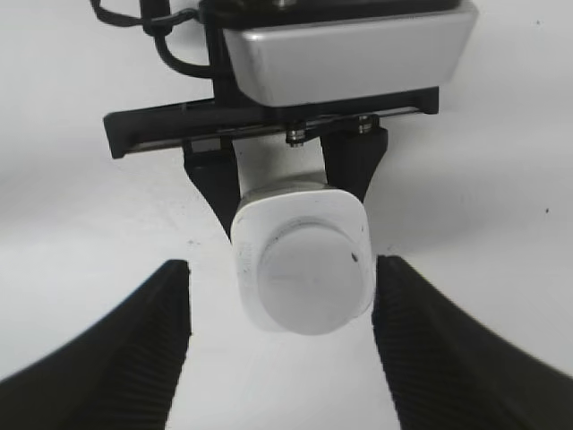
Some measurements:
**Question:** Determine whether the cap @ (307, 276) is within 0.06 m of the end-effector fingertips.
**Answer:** Yep

